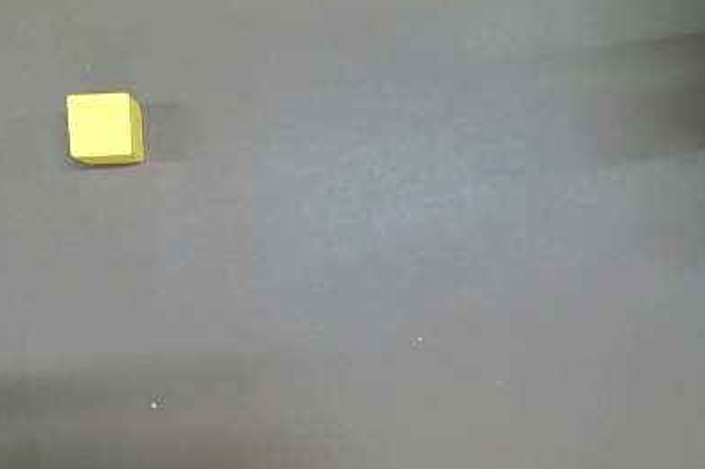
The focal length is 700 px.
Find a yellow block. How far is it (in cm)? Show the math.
Pixel: (107, 130)
Edge pixels: (67, 128), (142, 128)
Apparent size = 142 − 67 = 75 px
Real size ≈ 5.9 cm
Distance from the camera = focal length × real size / apparent size = 700 × 5.9 / 75 = 55.1 cm
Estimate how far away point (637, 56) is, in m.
0.603
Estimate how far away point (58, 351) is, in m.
0.616
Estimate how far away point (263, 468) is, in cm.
62.9
